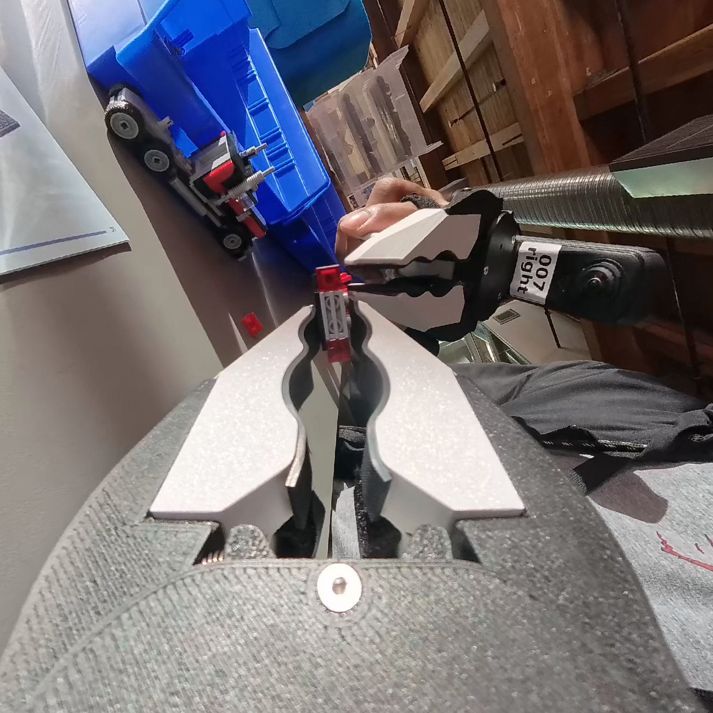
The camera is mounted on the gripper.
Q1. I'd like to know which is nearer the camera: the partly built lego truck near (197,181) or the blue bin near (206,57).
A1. the partly built lego truck

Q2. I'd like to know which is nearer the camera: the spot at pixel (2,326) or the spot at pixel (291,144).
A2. the spot at pixel (2,326)

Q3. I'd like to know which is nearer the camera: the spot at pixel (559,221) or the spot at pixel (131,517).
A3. the spot at pixel (131,517)

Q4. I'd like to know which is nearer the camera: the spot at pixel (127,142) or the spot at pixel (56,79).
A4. the spot at pixel (56,79)

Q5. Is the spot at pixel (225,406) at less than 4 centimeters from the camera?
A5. no

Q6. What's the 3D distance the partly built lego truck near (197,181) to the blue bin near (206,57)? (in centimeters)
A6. 32.3 centimeters

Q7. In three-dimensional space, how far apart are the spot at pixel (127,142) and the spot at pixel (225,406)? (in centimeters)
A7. 22.5 centimeters

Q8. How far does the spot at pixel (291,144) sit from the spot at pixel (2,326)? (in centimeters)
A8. 37.7 centimeters

